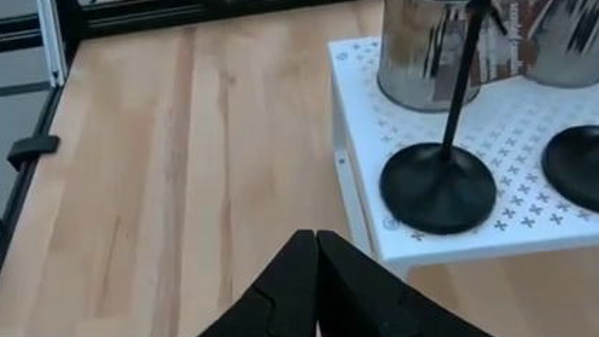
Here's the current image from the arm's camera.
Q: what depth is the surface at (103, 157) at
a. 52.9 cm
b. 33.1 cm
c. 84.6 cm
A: a
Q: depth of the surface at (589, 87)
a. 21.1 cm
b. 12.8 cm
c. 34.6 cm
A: c
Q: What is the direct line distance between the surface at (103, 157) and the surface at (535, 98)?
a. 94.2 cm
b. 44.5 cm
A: b
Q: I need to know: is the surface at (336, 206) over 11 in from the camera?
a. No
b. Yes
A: b
